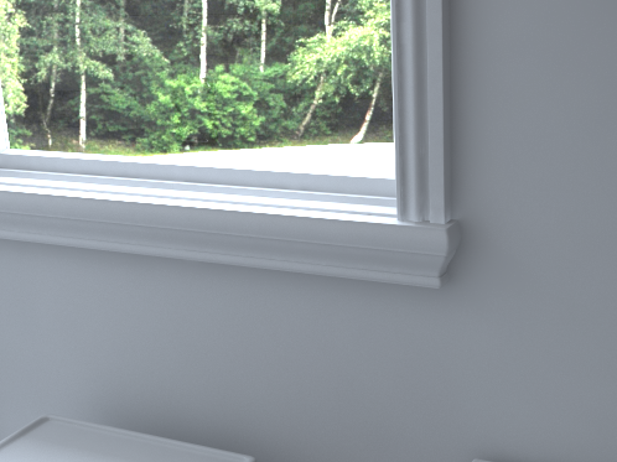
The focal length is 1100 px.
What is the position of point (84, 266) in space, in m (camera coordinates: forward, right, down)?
(1.92, -0.39, 0.06)

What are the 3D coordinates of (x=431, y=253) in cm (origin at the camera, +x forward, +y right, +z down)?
(155, 17, 3)

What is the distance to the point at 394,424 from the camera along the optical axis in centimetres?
172

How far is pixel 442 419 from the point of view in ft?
5.49

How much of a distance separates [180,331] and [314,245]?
1.15ft

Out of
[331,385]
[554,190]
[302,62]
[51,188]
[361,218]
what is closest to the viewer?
[554,190]

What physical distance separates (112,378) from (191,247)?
36 centimetres

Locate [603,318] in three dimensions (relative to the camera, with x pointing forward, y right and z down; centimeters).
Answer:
(151, 40, 12)

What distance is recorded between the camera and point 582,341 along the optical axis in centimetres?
154

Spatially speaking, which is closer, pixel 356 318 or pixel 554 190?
pixel 554 190

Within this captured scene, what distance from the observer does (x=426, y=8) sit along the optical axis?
58.4 inches

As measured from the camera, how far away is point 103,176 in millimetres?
1890

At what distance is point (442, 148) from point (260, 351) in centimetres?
49

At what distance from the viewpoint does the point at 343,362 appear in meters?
1.73

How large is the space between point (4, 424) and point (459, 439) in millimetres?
957

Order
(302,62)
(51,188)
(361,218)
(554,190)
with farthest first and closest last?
1. (302,62)
2. (51,188)
3. (361,218)
4. (554,190)

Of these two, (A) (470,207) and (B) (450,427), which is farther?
(B) (450,427)

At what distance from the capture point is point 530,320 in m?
1.56

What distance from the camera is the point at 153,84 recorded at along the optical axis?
1371cm

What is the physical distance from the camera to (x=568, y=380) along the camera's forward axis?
1563mm

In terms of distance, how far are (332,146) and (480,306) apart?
4.18ft

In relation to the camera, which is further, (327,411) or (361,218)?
(327,411)

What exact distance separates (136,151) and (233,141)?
1224 millimetres
